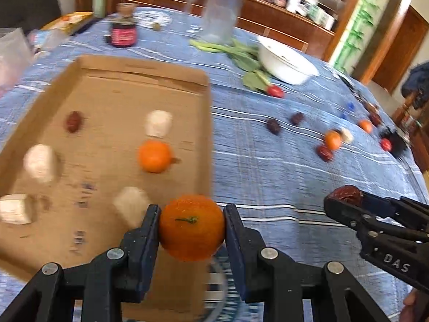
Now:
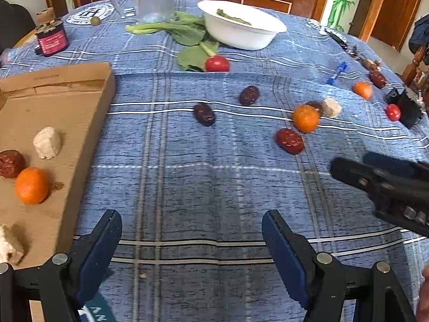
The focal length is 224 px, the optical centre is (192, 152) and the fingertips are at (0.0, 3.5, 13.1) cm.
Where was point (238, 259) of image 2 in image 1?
[307, 220]
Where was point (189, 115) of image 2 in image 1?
[262, 125]
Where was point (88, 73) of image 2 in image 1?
[184, 74]
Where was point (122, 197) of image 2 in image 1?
[230, 174]
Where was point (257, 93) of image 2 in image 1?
[302, 118]
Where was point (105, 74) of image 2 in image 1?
[202, 80]
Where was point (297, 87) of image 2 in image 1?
[324, 118]
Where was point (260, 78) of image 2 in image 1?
[301, 107]
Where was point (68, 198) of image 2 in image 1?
[200, 171]
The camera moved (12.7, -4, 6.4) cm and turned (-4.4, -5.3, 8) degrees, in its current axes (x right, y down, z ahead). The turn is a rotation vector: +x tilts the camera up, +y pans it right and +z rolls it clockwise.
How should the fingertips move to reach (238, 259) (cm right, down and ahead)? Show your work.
Same point in image 1: (307, 220)
Lens distortion: too large to triangulate
Depth by eye ~ 15.3 cm
Right of the camera ~ 3.5 cm
Down from the camera ~ 8.1 cm
Offset = (right, down, depth) - fingertips = (3.5, 8.1, 15.3) - (0.0, 3.5, 13.1) = (3.5, 4.6, 2.2) cm
Between the fingers? no
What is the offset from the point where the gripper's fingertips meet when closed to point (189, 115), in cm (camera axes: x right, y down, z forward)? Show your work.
Same point in image 1: (262, 125)
Lens distortion: small
Without the rotation = (262, 125) rotated by (4.4, 5.3, -8) degrees = (281, 95)
Shift in x = 281 - 189 = 92 px
Pixels from centre = 281 - 192 = 89 px
Depth = (focal length * move right - pixels from centre * move ahead) / shift = (224 * 12.7 - 89 * 6.4) / 92 = (2844.8 - 569.6) / 92 = 2275.2 / 92 = 24.7 cm
Right of the camera = (x - centre x) * depth / focal length = (189 - 192) * 24.7 / 224 = -0.3 cm
Down from the camera = (y - centre y) * depth / focal length = (115 - 152) * 24.7 / 224 = -4.1 cm
Offset = (right, down, depth) - fingertips = (-0.3, -4.1, 24.7) - (0.0, 3.5, 13.1) = (-0.3, -7.6, 11.6) cm
Between the fingers? no
